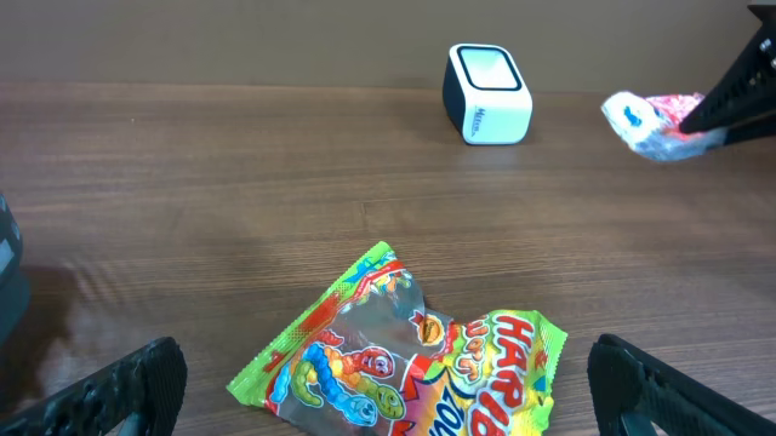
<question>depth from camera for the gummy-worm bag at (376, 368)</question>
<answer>20.0 centimetres</answer>
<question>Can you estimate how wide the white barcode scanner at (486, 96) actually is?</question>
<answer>11.3 centimetres</answer>
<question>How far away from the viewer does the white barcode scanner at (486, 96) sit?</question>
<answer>46.5 centimetres</answer>
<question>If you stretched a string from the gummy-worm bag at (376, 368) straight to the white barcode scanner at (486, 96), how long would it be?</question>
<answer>36.7 centimetres</answer>
